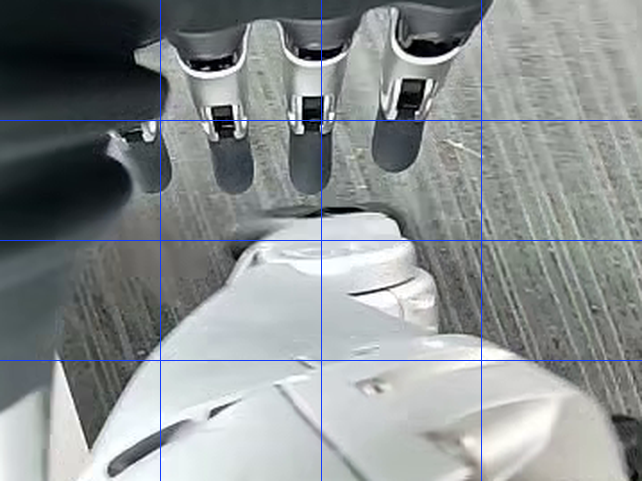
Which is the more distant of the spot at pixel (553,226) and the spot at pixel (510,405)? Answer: spot at pixel (553,226)
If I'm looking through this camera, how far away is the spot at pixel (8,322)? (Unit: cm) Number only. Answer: 5.9
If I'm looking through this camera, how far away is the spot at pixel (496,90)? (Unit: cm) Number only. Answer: 61.4
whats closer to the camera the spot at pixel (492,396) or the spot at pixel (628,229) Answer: spot at pixel (492,396)
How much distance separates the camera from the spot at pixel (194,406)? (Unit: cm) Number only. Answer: 15.4
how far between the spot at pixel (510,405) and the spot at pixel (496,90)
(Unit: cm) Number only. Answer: 53.2
